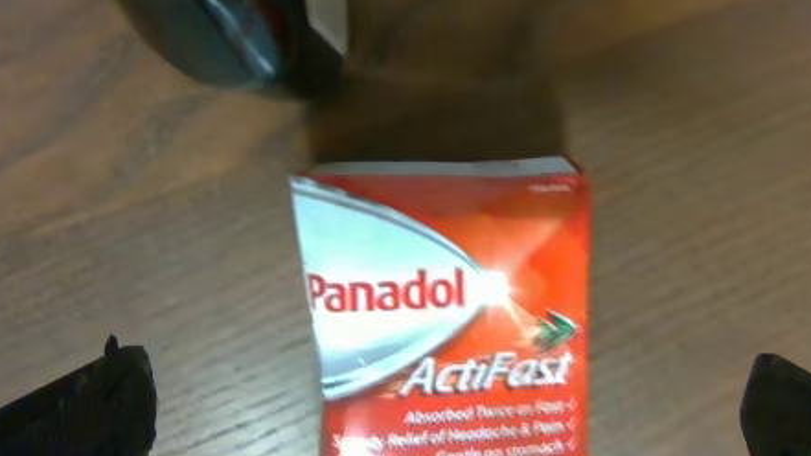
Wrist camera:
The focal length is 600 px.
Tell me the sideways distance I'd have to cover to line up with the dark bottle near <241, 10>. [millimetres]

33 millimetres to the left.

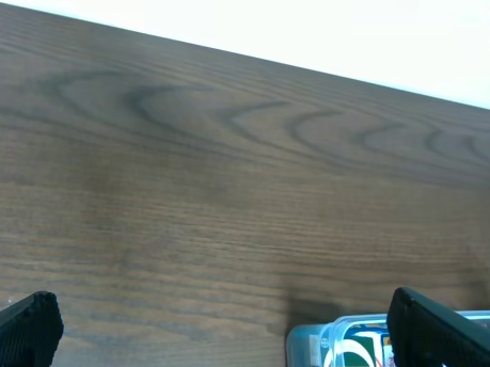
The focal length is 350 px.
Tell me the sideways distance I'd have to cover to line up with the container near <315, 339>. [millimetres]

90 millimetres to the right.

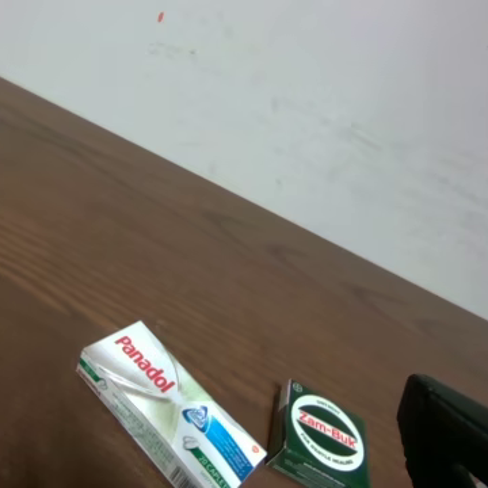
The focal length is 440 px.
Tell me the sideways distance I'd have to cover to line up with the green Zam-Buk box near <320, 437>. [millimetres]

94 millimetres to the right.

